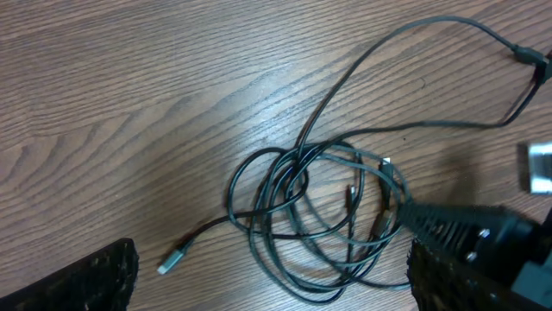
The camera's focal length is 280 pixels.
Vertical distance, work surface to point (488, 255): 9.3 centimetres
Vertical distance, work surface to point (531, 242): 10.3 centimetres
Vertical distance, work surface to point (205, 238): 0.0 centimetres
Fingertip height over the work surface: 18.0 centimetres
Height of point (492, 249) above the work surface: 9.5 centimetres
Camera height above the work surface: 27.3 centimetres
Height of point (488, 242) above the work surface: 9.1 centimetres
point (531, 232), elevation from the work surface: 10.2 centimetres
